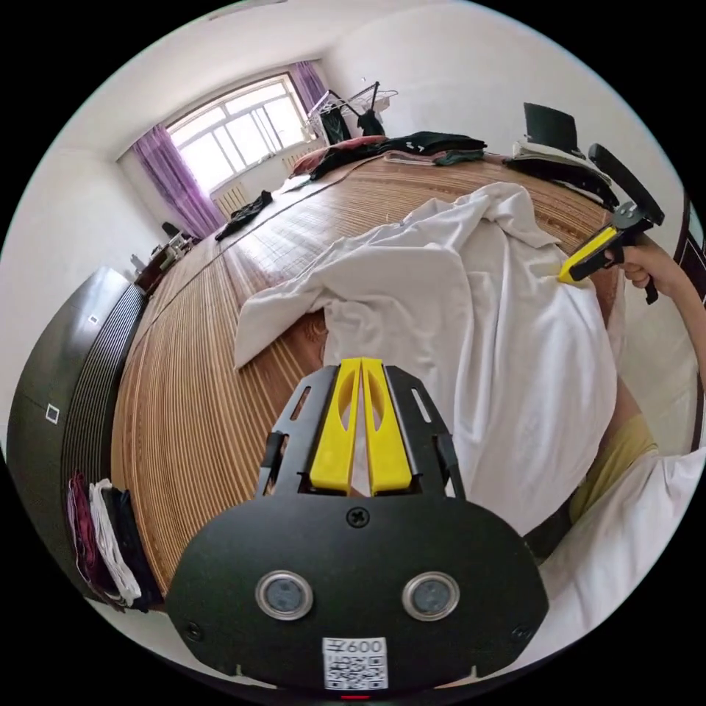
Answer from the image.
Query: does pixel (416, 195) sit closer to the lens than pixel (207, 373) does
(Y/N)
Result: N
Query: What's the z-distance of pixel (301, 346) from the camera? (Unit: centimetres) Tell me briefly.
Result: Approximately 37.1 cm.
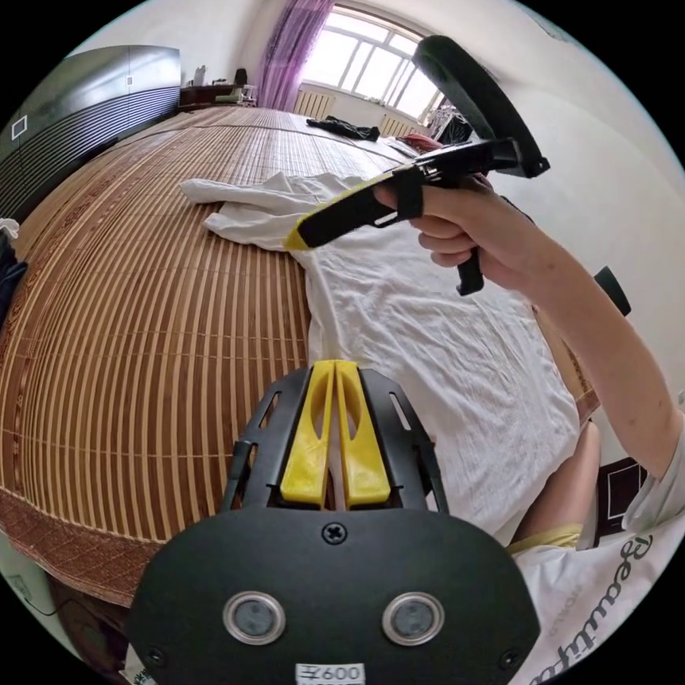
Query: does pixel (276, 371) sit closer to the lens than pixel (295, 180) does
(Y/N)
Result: Y
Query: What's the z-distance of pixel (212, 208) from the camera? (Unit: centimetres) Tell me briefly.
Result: Approximately 30.4 cm.
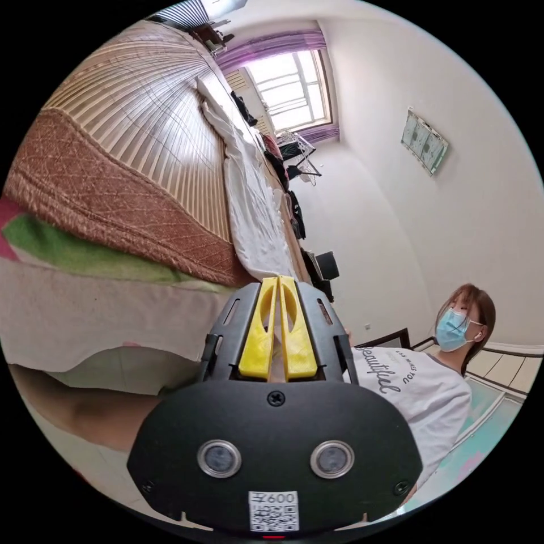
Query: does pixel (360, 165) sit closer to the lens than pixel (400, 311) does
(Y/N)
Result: N
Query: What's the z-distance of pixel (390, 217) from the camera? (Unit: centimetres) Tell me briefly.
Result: Approximately 309.7 cm.
